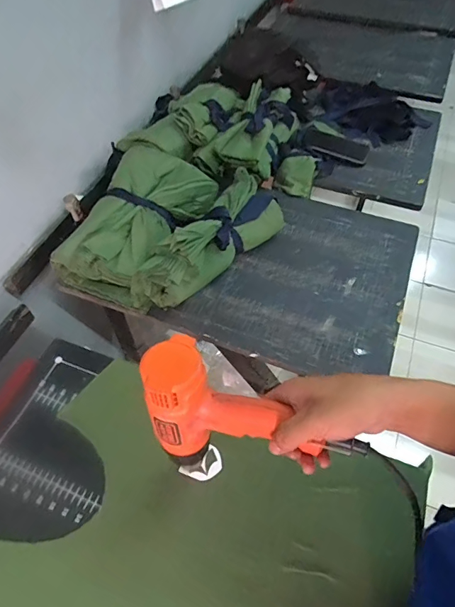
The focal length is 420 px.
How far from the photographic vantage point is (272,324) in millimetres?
698

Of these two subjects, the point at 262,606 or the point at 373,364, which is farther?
the point at 373,364

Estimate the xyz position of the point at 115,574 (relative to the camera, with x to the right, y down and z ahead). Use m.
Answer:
(-0.135, 0.327, 0.509)

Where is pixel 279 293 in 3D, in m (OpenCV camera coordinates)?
(0.091, -0.017, 0.738)

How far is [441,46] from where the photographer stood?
46.58 inches

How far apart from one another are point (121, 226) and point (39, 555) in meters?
0.494

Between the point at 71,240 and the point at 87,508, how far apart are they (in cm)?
42.1

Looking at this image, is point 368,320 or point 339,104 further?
point 339,104

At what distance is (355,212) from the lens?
0.862 m

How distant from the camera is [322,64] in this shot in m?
1.166

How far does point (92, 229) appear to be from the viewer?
72.6cm

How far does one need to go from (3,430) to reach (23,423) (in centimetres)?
2.9

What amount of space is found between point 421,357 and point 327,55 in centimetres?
106.0

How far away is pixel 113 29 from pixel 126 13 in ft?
0.136

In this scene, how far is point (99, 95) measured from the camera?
2.973ft

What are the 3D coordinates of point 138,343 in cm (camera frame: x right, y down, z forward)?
(-24.1, 10.8, 114.3)

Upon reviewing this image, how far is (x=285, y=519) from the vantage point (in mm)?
535

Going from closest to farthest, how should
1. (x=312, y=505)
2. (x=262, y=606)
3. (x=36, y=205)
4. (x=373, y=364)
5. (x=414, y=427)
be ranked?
(x=414, y=427)
(x=262, y=606)
(x=312, y=505)
(x=373, y=364)
(x=36, y=205)

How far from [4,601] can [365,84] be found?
131.8 centimetres

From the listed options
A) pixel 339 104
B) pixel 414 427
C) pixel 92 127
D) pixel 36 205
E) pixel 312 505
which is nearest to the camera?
pixel 414 427

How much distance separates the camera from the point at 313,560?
50.8 cm

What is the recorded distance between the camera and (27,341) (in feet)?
2.860
